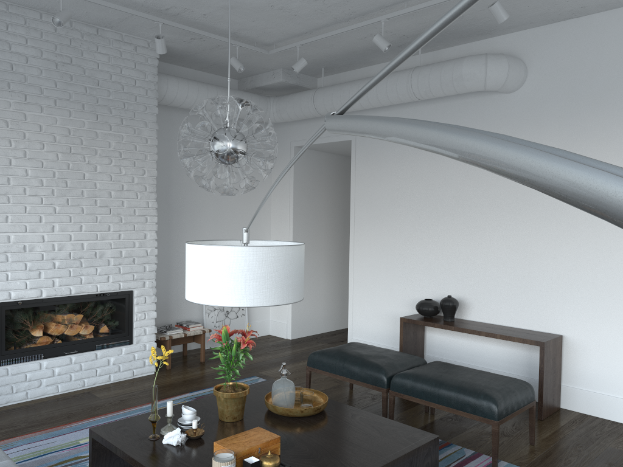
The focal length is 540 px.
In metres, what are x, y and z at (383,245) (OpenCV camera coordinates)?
(0.78, 0.13, 5.80)

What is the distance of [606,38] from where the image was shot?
425cm

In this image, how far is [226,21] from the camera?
4.62 m

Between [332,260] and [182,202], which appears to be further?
[332,260]

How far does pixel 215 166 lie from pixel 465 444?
8.46 feet

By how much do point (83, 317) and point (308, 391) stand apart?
2.49m

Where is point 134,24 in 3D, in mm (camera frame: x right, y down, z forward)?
(-1551, -1833, 4717)

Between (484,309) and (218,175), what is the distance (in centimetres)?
319

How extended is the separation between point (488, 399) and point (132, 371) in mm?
3299

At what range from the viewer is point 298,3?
4.21 meters

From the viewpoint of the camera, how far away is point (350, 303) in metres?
6.14

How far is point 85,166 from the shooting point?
15.5 ft

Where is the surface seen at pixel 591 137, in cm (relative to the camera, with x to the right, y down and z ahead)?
(225, -78, 434)

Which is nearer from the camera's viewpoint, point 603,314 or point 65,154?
point 603,314

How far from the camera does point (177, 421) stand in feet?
9.66

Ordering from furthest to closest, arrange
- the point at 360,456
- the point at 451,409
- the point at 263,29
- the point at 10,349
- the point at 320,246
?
the point at 320,246
the point at 263,29
the point at 10,349
the point at 451,409
the point at 360,456

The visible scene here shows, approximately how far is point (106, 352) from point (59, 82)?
2.40 meters

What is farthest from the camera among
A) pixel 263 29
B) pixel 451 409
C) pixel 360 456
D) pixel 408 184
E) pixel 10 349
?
pixel 408 184

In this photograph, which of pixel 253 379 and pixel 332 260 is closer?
pixel 253 379

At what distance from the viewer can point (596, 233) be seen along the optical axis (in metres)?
4.32

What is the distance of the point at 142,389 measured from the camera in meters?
4.81

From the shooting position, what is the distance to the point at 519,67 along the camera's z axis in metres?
4.62

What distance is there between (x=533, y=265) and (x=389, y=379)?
1.72 meters
